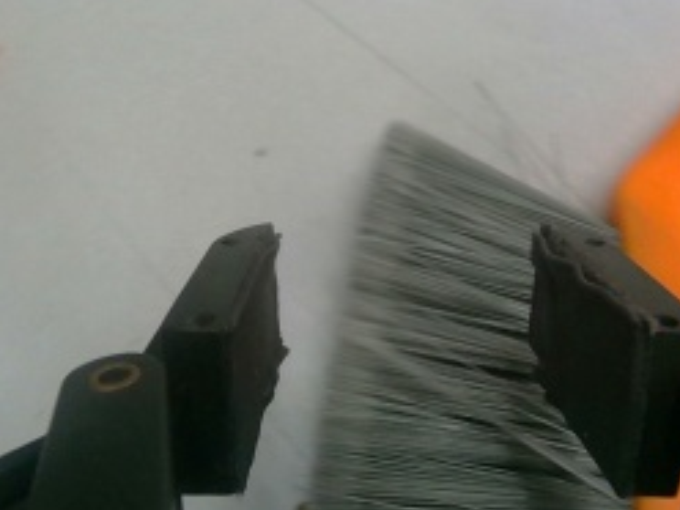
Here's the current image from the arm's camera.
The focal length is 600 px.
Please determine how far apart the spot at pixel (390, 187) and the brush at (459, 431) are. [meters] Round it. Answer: 0.07
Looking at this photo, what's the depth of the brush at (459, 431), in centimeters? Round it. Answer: 14
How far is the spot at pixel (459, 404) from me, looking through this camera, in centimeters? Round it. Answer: 14
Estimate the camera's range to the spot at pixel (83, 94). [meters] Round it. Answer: 0.19
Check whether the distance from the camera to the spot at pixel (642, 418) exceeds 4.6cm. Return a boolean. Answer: True
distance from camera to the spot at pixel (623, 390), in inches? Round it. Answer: 3
